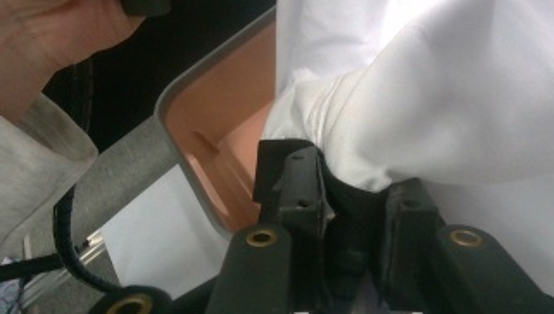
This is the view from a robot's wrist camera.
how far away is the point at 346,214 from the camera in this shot Its depth is about 0.090 m.
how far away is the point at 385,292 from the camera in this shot Its depth is about 0.079 m.
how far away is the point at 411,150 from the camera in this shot Its depth is about 0.094 m.
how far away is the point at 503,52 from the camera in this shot Its depth is about 0.109 m.
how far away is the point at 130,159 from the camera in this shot Its depth is about 1.418 m.
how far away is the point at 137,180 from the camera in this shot Its depth is about 1.355 m.
